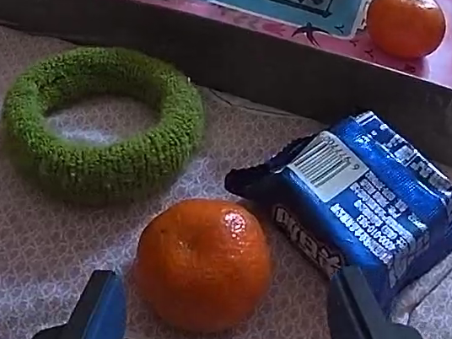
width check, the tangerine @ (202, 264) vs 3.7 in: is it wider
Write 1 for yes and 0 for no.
0

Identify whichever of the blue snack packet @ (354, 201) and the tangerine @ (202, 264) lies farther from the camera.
blue snack packet

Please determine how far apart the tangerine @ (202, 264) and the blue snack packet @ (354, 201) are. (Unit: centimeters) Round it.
5

